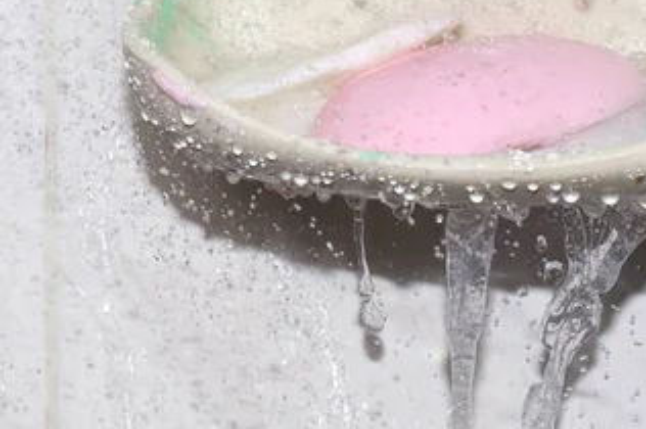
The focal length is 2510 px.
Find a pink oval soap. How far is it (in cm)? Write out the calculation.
Position in the image: (481, 99)
Endpoints: (317, 119), (640, 78)
Apparent span = sqrt((640 - 317)**2 + (119 - 78)**2) = 326 px
Actual span ~ 7.3 cm
Depth = focal length * actual span / apparent span = 2510 * 7.3 / 326 = 56.2 cm
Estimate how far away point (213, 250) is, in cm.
65.8
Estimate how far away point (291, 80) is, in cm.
58.6
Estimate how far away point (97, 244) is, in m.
0.671
